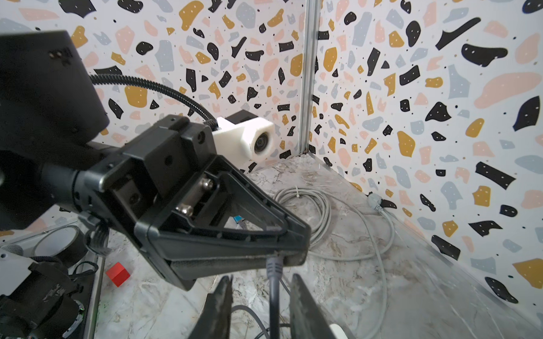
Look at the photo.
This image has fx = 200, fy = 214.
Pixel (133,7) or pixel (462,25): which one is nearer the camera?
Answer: pixel (462,25)
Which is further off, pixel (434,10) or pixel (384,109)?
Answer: pixel (384,109)
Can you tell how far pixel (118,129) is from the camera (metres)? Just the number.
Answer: 0.537
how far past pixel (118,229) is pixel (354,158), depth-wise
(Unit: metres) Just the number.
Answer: 0.549
